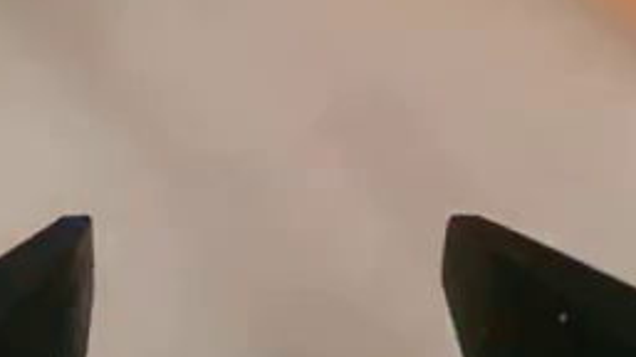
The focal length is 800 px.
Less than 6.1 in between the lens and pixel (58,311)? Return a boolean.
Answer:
true
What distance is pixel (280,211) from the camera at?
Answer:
around 9.5 in
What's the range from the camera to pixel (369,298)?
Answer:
around 9.5 in
